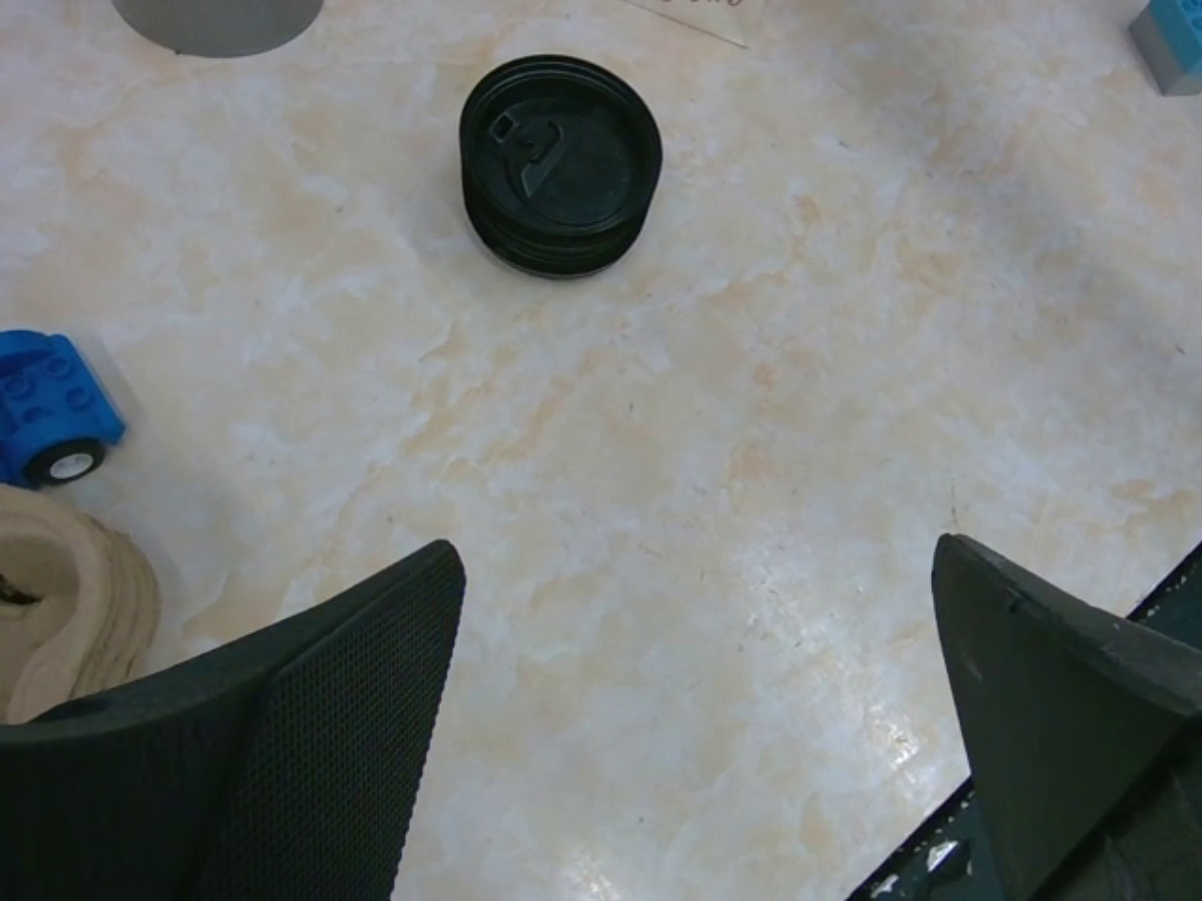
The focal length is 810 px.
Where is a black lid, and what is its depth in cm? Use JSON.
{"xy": [558, 122], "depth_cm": 38.3}
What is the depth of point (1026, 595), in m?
0.110
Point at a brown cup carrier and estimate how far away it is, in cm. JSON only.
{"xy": [23, 590], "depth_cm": 28.1}
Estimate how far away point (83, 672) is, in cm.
24.6
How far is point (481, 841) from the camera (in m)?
0.318
